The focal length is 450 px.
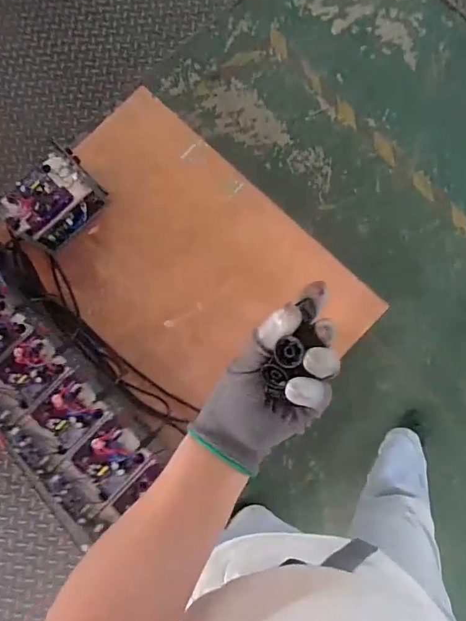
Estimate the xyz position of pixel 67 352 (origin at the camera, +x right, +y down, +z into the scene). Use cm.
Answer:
(-39.9, 10.2, 107.9)

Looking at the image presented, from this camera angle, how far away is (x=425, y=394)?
127.1 centimetres

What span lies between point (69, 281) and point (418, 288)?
99.5 cm

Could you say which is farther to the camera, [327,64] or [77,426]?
[327,64]

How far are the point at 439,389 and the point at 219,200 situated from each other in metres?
0.831

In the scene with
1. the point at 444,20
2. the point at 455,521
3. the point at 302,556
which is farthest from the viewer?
the point at 444,20

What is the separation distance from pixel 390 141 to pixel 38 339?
3.770ft

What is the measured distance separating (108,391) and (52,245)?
453 millimetres

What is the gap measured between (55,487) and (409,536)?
0.745m

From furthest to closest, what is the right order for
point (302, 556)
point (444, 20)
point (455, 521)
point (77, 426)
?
point (444, 20)
point (455, 521)
point (77, 426)
point (302, 556)

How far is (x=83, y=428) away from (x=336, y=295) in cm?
72.6

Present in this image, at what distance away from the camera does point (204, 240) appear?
4.189ft

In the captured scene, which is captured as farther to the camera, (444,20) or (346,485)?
(444,20)

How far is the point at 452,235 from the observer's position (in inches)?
50.48

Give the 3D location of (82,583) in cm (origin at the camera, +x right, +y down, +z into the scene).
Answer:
(-10.6, 19.3, 31.1)

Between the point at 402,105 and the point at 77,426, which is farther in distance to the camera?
the point at 402,105

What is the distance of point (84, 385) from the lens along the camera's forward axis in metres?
1.038

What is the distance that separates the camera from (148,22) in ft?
5.031

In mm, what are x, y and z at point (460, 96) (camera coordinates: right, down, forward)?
(717, -673, 1411)

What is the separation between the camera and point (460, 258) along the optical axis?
1.274 meters

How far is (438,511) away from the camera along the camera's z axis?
1213 millimetres

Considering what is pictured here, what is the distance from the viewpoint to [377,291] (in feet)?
4.228

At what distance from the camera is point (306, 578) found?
13.70 inches
